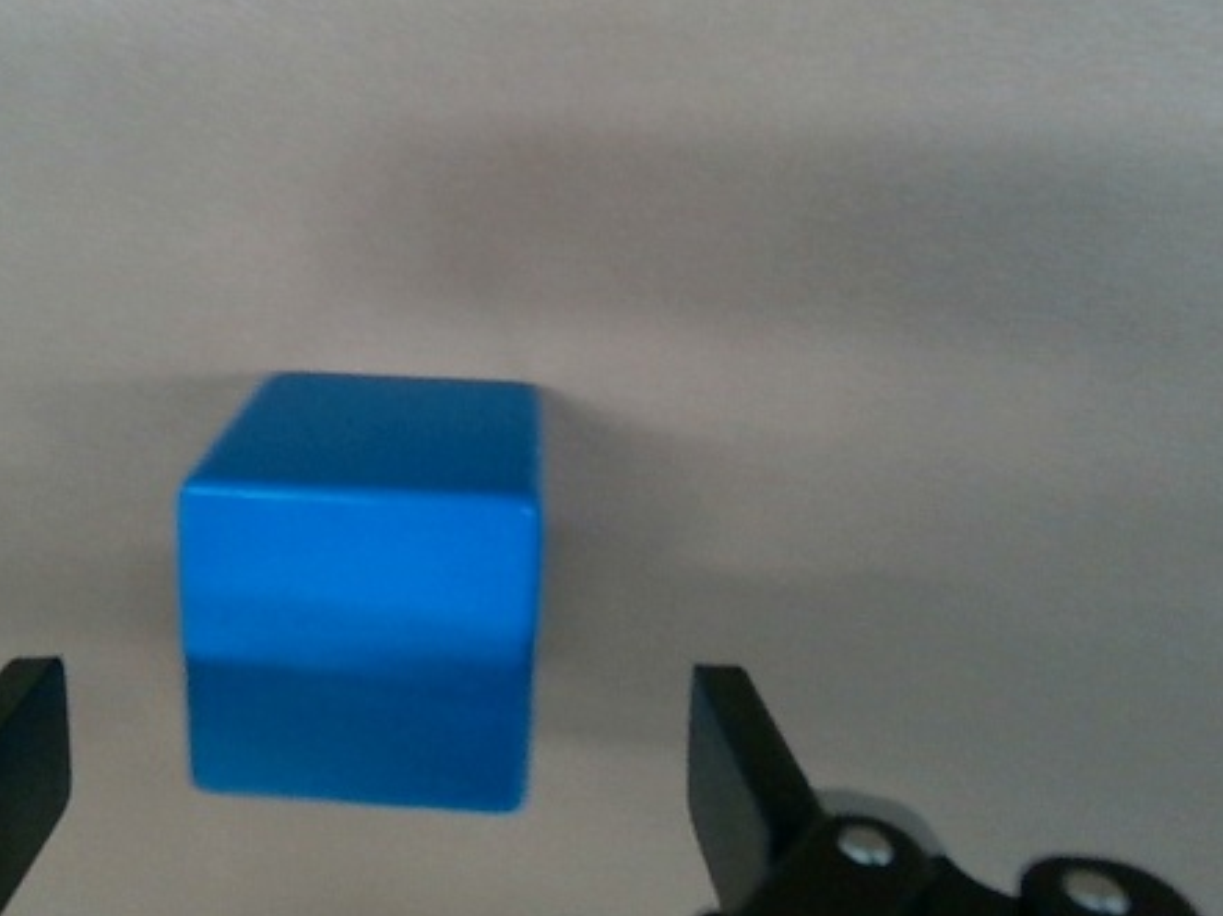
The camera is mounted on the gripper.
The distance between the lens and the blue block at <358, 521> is 14.0 centimetres.
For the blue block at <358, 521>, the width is 4.8 centimetres.
